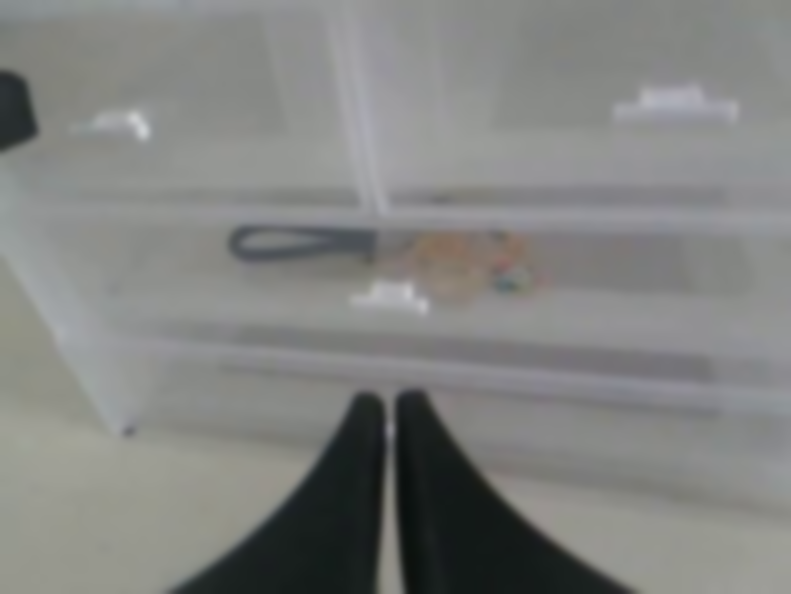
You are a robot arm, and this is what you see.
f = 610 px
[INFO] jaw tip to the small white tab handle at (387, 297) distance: 0.135 meters
